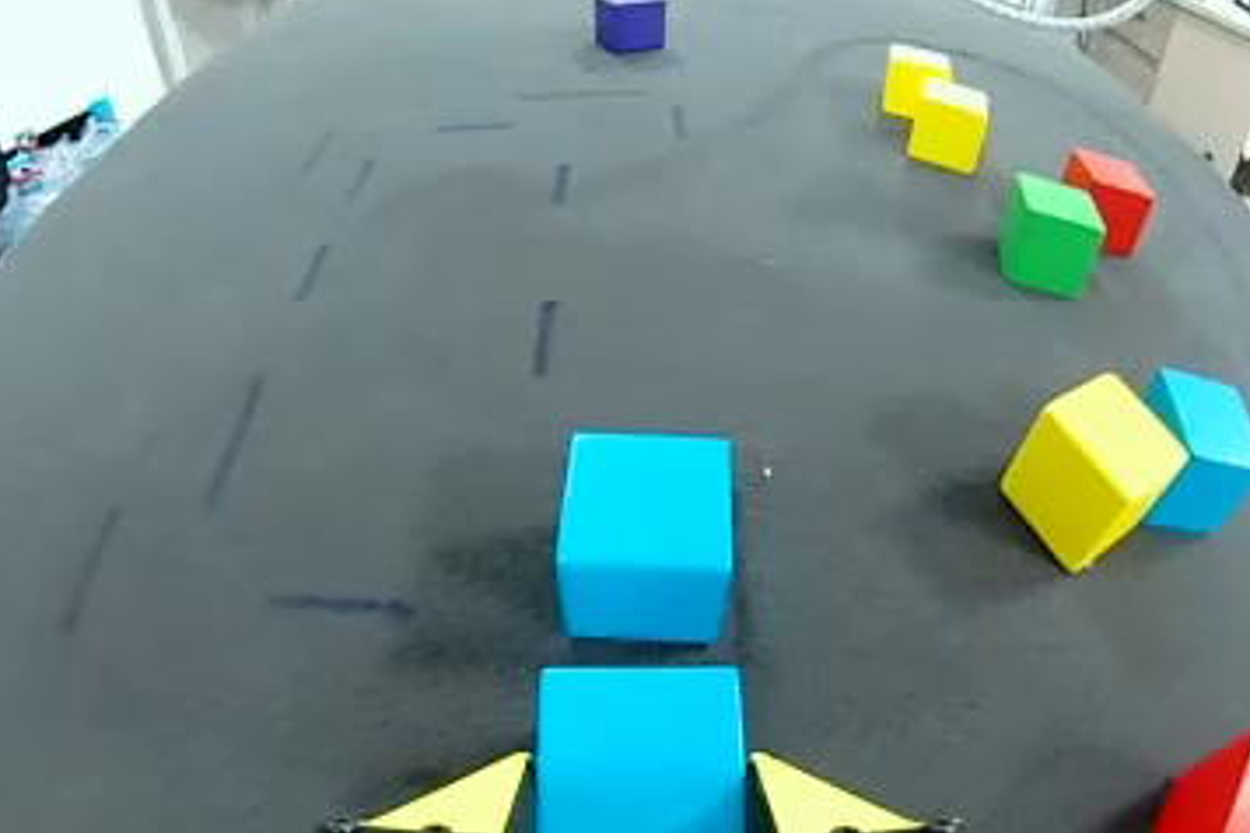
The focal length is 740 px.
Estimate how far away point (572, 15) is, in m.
0.41
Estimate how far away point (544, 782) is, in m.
0.10
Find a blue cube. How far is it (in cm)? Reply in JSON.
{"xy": [639, 768], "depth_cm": 9.9}
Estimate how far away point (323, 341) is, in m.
0.21
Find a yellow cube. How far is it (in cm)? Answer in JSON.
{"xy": [1090, 474], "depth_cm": 14.1}
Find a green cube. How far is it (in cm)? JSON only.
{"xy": [1048, 236], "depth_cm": 20.9}
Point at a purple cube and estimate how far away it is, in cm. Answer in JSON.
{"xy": [625, 19], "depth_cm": 33.9}
